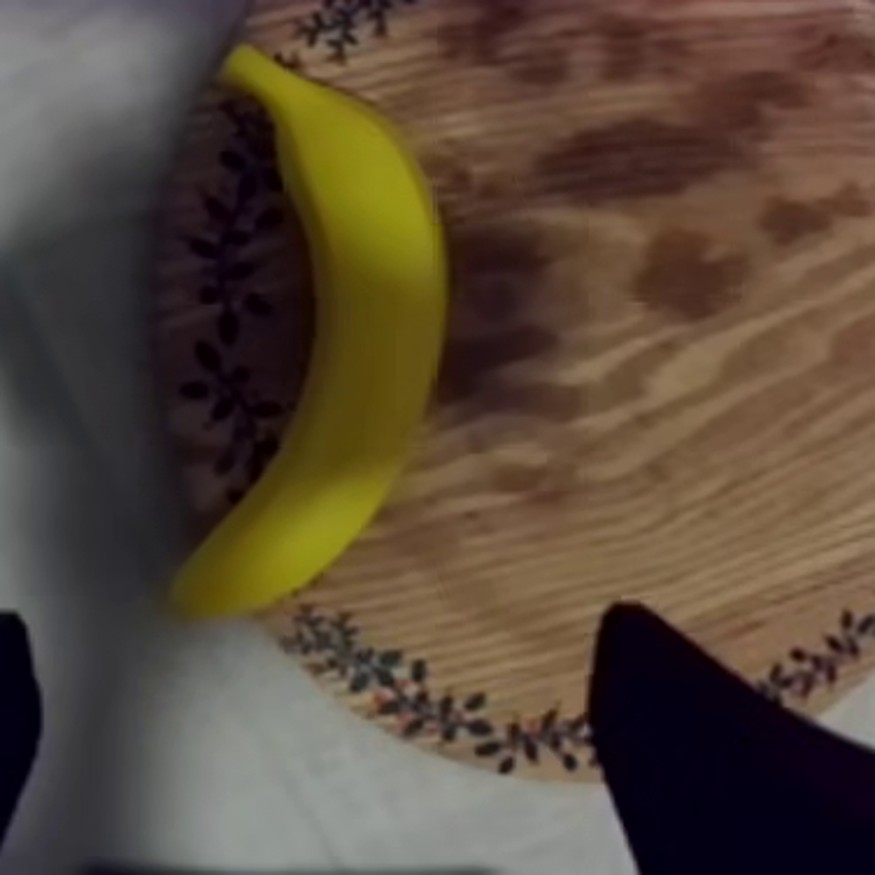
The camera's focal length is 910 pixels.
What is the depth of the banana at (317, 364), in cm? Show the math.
Actual span ≈ 12.4 cm
Edge pixels: (296, 590), (343, 95)
Apparent span = sqrt((343 - 296)^2 + (590 - 95)^2) = 497 px
Distance = focal length * actual span / apparent span = 910 * 12.4 / 497 = 22.7 cm
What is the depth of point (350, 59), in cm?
22.4
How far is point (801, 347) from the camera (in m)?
0.260
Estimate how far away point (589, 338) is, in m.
0.254
